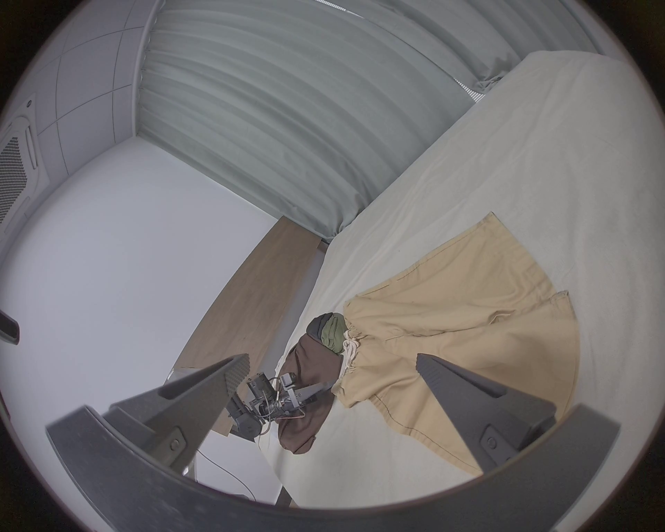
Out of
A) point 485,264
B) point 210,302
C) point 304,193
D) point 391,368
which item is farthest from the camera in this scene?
point 304,193

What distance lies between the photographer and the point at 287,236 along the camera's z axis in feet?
4.54

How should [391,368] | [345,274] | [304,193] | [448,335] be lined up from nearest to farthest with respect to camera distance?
[448,335]
[391,368]
[345,274]
[304,193]

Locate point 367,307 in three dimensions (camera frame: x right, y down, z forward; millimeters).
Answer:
(83, 95, 409)

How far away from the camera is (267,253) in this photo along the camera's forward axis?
4.025 feet

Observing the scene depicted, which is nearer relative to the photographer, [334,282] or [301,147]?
[334,282]

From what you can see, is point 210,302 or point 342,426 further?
point 210,302

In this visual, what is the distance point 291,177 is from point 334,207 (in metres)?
0.39

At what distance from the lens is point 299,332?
0.87m

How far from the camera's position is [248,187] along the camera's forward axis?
1.31m

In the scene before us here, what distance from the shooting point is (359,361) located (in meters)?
0.39

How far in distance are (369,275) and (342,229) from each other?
87.4 centimetres

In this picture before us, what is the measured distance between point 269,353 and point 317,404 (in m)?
0.60

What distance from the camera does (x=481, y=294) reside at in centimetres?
23.6

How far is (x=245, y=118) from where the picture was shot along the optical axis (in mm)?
937

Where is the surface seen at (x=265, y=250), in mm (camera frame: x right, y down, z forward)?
(-472, -112, 1230)

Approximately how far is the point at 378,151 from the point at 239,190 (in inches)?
45.28

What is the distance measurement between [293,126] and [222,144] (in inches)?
24.71

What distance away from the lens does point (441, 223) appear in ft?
1.39

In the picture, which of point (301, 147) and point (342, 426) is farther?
point (301, 147)

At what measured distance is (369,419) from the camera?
0.920 feet

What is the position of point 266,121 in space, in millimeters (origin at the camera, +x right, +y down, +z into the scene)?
(-420, -926, 914)

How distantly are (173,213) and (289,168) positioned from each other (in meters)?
0.94
